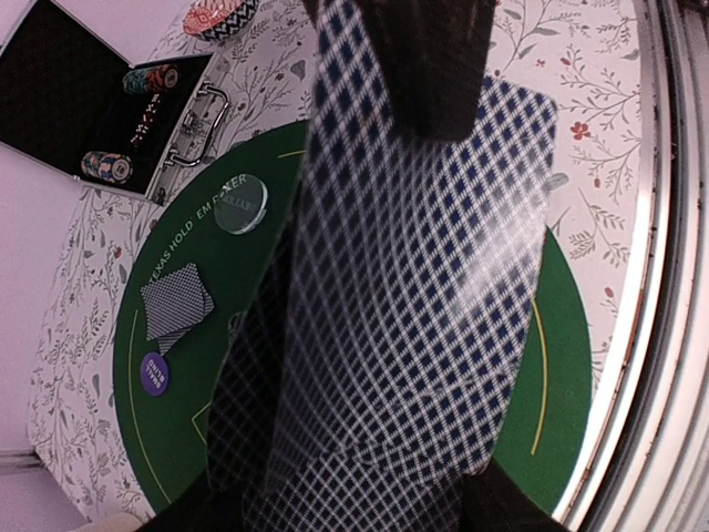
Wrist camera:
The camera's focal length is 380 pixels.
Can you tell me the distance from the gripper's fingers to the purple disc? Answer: That's about 339 mm.
